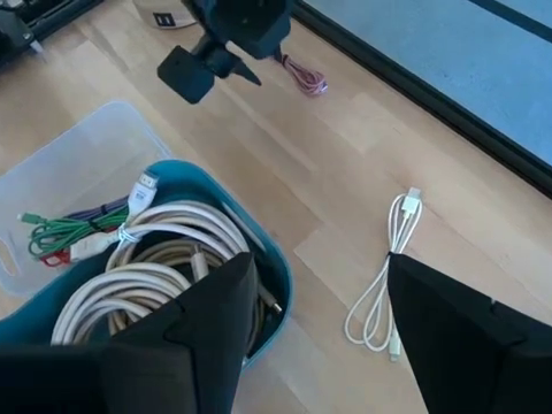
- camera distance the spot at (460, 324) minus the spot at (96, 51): -0.507m
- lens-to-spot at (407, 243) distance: 0.395m
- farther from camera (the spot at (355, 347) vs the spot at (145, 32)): The spot at (145, 32)
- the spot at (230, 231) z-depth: 0.325m
